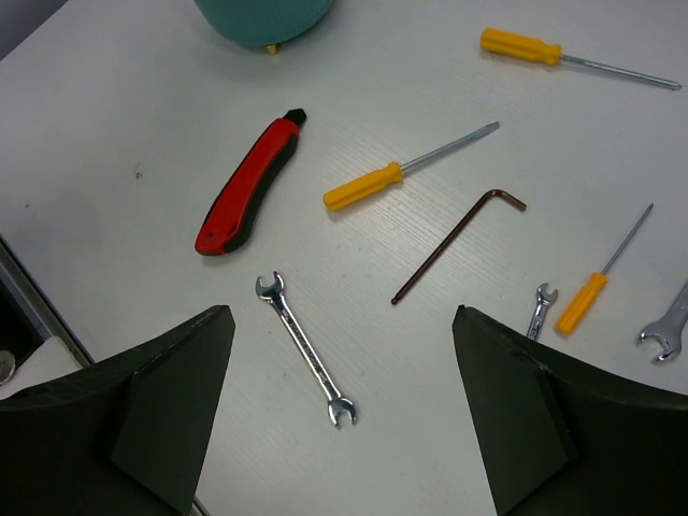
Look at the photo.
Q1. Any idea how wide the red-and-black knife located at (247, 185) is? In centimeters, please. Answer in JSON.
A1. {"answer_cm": 3.4}

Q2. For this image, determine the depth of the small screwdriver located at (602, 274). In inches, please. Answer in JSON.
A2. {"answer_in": 11.7}

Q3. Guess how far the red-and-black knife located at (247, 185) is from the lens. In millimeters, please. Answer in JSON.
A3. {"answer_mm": 359}

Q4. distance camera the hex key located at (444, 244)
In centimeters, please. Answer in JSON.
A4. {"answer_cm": 32.7}

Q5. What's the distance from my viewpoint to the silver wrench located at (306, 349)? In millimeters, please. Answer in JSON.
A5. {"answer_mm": 323}

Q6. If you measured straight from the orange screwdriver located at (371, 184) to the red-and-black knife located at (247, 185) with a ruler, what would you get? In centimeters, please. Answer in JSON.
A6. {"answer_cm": 10.5}

